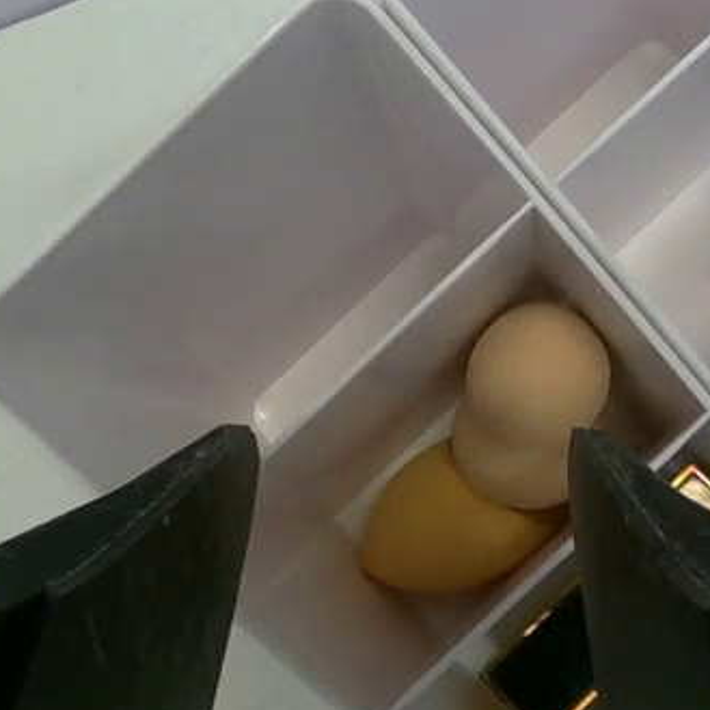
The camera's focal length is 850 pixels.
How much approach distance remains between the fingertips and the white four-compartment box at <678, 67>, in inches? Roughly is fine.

2 in

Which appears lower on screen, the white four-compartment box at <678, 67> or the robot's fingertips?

the robot's fingertips

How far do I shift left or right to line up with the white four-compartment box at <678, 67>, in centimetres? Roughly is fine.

right 5 cm

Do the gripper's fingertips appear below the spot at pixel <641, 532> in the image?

no

